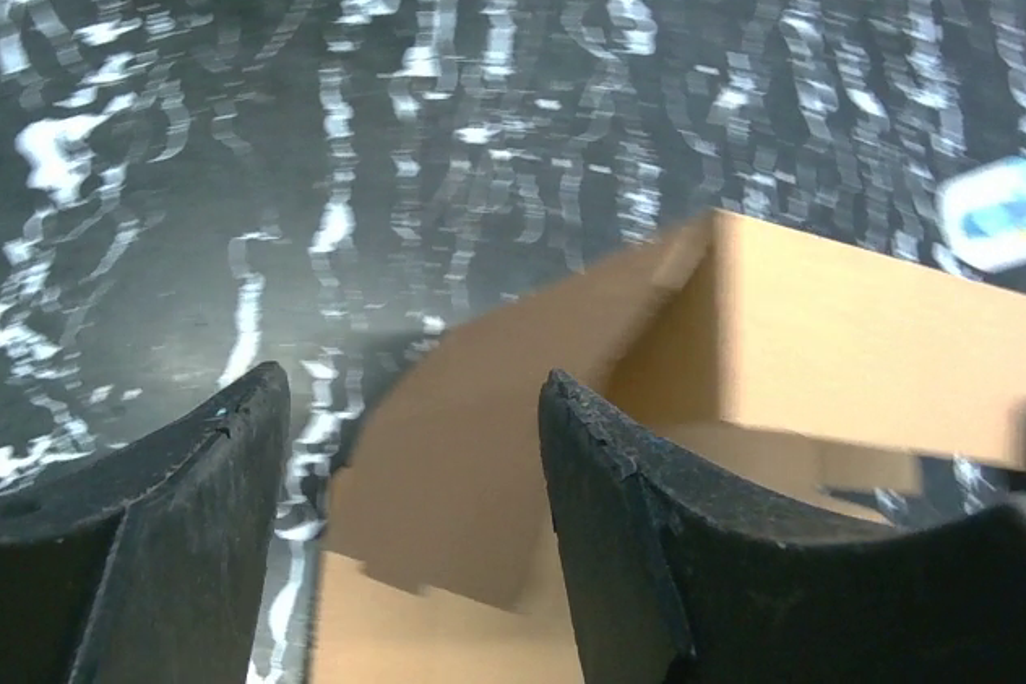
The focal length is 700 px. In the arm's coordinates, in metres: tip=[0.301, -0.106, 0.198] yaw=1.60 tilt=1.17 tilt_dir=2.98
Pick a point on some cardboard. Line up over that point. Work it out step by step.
Cardboard: pixel (801, 351)
Where the gripper would land: (254, 434)
Error right in the picture ≈ 0.115 m
Error up in the picture ≈ 0.014 m
Picture right, in the arm's axes = (cos(yaw), sin(yaw)) = (cos(1.60), sin(1.60)) = (-0.029, 1.000)
Picture up, in the arm's axes = (-sin(yaw), cos(yaw)) = (-1.000, -0.029)
Move = error right * picture right + error up * picture up = 0.115 * (-0.029, 1.000) + 0.014 * (-1.000, -0.029) = (-0.017, 0.115) m
Target = tip + move = (0.301, -0.106) + (-0.017, 0.115) = (0.284, 0.009) m
Length of the move = sqrt((-0.017)^2 + 0.115^2) = 0.116 m
Lined up before the move (within 0.02 m)? 0.116 >= 0.02, so no
